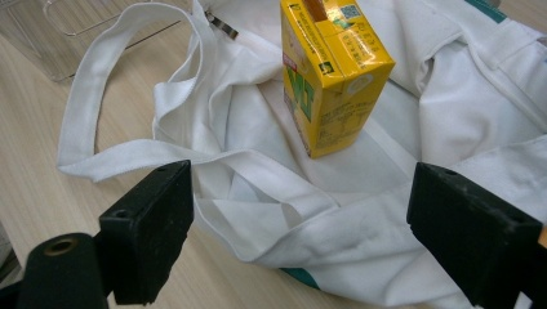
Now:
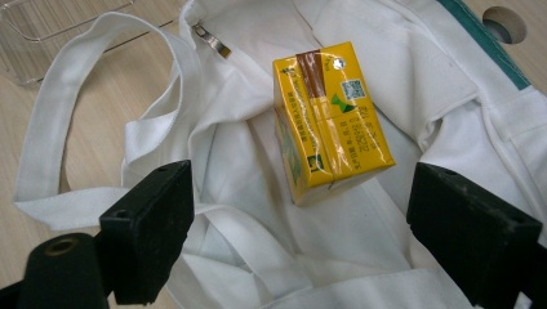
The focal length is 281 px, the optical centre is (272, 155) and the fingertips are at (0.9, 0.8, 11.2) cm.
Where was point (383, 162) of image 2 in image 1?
[384, 63]
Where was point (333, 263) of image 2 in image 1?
[353, 194]
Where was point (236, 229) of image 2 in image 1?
[260, 173]
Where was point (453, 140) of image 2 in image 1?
[447, 77]
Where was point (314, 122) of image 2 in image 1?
[321, 38]
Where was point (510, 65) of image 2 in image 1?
[485, 4]
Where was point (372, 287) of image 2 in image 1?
[393, 199]
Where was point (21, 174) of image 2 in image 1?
[61, 149]
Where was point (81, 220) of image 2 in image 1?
[121, 167]
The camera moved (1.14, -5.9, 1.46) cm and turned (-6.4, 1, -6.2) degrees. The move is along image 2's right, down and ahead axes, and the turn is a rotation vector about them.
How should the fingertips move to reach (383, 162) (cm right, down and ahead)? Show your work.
Match in image 1: (384, 63)
Lens distortion: small
With the camera's turn undone = (384, 63) rotated by (6.4, -1, 6.2) degrees = (394, 41)
Shift in y = 41 - 162 = -121 px
Pixels from centre = 41 - 155 = -114 px
Depth = (focal length · move down - pixels from centre · move ahead) / shift = (281 · (-5.9) - (-114) · 1.46) / (-121) = (-1657.9 - (-166.44)) / (-121) = -1491.46 / (-121) = 12.3 cm
Right of the camera = (x - centre x) · depth / focal length = (383 - 272) · 12.3 / 281 = 4.9 cm
Down from the camera = (y - centre y) · depth / focal length = (162 - 155) · 12.3 / 281 = 0.3 cm
From the fingertips = (right, down, depth) - fingertips = (4.9, 0.3, 12.3) - (0.9, 0.8, 11.2) = (4.0, -0.5, 1.1) cm
Is that point where the fingertips would close? maybe
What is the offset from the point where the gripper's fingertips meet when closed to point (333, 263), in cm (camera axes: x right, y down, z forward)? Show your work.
Match in image 1: (353, 194)
Lens distortion: small
With the camera's turn undone = (353, 194) rotated by (6.4, -1, 6.2) degrees = (344, 170)
Shift in y = 170 - 263 = -93 px
Pixels from centre = 170 - 155 = 15 px
Depth = (focal length · move down - pixels from centre · move ahead) / shift = (281 · (-5.9) - 15 · 1.46) / (-93) = (-1657.9 - 21.9) / (-93) = -1679.8 / (-93) = 18.1 cm
Right of the camera = (x - centre x) · depth / focal length = (333 - 272) · 18.1 / 281 = 3.9 cm
Down from the camera = (y - centre y) · depth / focal length = (263 - 155) · 18.1 / 281 = 7.0 cm
From the fingertips = (right, down, depth) - fingertips = (3.9, 7.0, 18.1) - (0.9, 0.8, 11.2) = (3.0, 6.2, 6.9) cm
Is that point where the fingertips would close? no
